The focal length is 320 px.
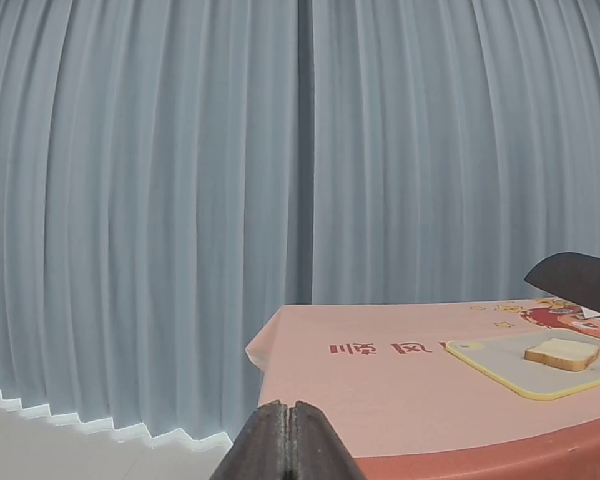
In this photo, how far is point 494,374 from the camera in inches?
12.87

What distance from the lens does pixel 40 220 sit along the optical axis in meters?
1.254

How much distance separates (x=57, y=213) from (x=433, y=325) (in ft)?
5.099

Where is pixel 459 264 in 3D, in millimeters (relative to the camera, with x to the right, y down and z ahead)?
(661, 102, 1271)

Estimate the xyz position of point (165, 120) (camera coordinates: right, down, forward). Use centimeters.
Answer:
(-57.2, -51.6, 127.3)

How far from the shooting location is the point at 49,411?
1.255m

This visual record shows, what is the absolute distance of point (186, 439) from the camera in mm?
1313

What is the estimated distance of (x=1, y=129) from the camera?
4.097 feet

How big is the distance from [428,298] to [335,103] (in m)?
0.879

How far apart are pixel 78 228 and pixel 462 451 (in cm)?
155.4

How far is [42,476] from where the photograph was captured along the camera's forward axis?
2.782 feet

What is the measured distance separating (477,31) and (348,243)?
120.6cm

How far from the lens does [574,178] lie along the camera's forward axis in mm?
1271

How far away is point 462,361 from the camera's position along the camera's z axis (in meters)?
0.384

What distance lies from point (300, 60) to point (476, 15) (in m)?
0.915

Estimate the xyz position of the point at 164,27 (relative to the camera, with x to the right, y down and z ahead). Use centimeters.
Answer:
(-60.2, -97.3, 123.9)

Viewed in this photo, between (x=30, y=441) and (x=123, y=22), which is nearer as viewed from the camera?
(x=30, y=441)

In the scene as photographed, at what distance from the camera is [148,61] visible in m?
1.256

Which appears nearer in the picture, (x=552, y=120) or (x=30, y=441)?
(x=30, y=441)

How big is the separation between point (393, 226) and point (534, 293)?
0.732 meters
